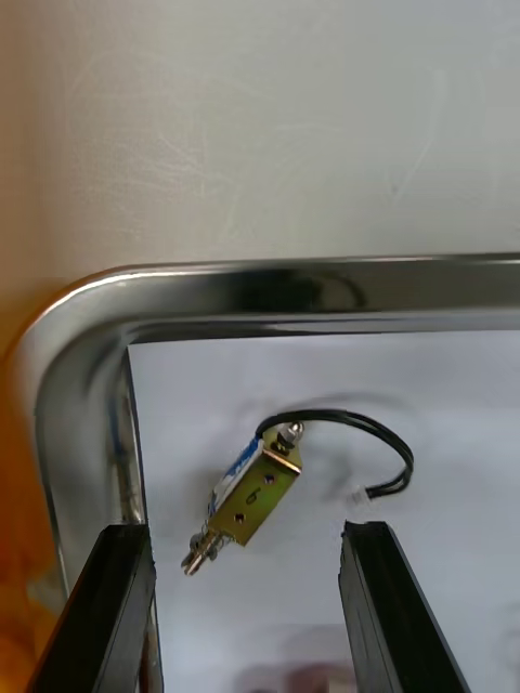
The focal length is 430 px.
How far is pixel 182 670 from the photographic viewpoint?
0.152 meters

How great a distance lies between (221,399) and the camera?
0.128 metres

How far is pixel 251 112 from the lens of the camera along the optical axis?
11.2cm

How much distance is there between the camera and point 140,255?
119mm

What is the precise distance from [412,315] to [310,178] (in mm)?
48

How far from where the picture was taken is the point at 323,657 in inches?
5.98

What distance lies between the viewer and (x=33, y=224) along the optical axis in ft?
0.383

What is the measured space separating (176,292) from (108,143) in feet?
0.173

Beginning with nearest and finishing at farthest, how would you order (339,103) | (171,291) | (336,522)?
1. (171,291)
2. (339,103)
3. (336,522)

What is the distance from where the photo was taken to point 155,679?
0.150m

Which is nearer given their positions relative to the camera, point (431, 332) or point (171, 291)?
point (171, 291)

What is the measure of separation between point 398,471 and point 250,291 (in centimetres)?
8.4

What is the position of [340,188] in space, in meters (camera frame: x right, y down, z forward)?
(0.025, -0.040, 0.116)

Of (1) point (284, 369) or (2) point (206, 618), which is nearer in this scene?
(1) point (284, 369)

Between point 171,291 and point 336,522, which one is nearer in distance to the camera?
point 171,291

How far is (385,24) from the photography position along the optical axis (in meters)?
0.108

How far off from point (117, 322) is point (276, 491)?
0.064m

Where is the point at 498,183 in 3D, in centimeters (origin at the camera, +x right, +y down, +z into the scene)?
(6.9, -4.2, 11.7)

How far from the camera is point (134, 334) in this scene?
112 millimetres

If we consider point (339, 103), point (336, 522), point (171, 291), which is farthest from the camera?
point (336, 522)

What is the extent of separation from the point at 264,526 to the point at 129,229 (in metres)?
0.102

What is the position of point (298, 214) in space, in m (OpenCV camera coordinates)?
(0.013, -0.033, 0.118)

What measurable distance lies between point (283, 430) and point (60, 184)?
0.301 ft
